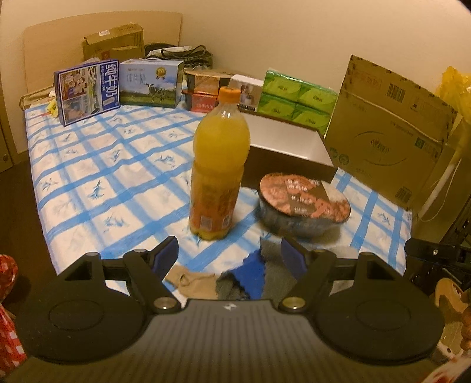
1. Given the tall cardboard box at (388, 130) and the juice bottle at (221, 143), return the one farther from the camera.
the tall cardboard box
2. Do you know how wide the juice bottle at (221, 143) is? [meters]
0.079 meters
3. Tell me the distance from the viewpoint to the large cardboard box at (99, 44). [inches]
40.1 inches
